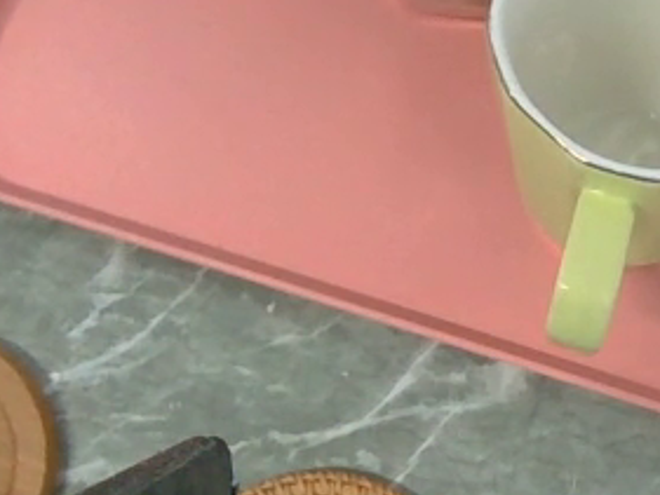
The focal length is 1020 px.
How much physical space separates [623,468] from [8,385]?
0.20m

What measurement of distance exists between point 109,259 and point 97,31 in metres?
0.09

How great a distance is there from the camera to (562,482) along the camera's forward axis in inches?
12.78

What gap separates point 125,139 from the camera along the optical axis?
0.39m

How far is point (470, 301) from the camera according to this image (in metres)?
0.35

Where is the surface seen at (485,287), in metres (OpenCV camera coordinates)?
(0.053, 0.014, 0.347)

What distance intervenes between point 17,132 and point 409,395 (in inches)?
6.57

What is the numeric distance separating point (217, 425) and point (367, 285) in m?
0.07

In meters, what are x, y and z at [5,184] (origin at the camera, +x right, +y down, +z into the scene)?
(-0.107, -0.020, 0.388)

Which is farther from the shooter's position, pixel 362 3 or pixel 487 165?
pixel 362 3

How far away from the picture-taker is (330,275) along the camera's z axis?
0.36m

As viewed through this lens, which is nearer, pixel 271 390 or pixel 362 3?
pixel 271 390

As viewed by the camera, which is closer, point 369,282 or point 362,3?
point 369,282

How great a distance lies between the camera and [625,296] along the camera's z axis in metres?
0.34

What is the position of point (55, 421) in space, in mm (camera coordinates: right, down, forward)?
(-88, 58, 361)

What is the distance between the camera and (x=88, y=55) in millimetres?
398

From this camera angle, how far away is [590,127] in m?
0.34

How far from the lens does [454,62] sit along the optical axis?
0.37m

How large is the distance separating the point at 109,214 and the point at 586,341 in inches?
7.56

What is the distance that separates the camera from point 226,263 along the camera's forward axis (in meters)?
0.36

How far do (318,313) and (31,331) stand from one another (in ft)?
0.32
